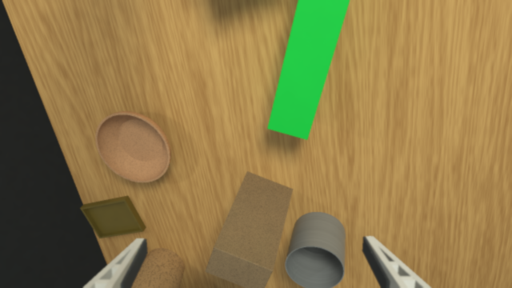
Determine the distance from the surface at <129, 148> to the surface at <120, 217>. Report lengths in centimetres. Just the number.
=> 16
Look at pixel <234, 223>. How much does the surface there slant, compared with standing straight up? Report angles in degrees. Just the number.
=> 0
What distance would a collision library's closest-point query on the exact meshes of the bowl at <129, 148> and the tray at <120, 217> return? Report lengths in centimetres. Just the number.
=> 7
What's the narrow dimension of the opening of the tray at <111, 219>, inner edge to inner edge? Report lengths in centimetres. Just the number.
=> 6
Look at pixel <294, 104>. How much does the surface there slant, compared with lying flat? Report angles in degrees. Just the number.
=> 0
